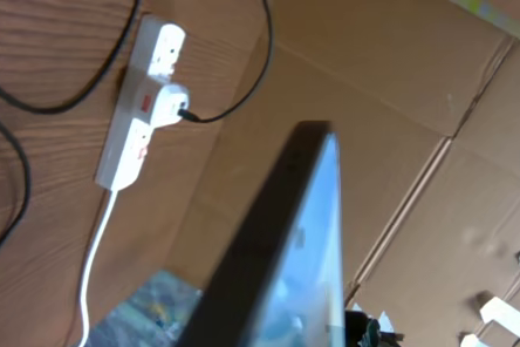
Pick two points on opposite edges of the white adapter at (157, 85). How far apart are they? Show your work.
Physical size ≈ 20.4 cm
Edges: (128, 185), (176, 24)
Size in the image = √((176 − 128)² + (185 − 24)²) = 168 px
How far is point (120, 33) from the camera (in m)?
0.371
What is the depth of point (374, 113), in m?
0.788
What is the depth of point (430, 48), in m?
0.735
